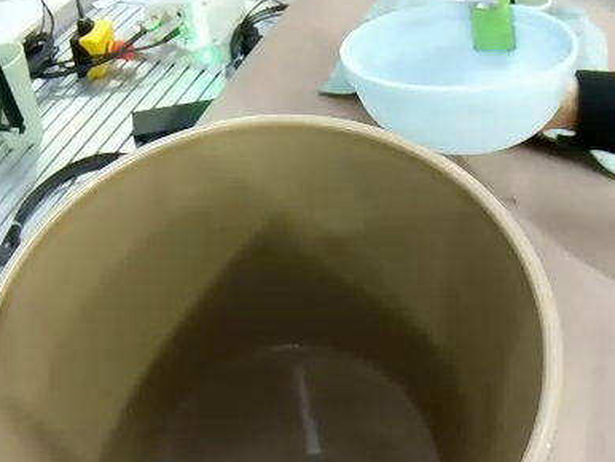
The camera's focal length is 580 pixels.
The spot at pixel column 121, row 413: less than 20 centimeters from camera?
yes
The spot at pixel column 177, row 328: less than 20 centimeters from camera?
yes
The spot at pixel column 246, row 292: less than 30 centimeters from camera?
yes
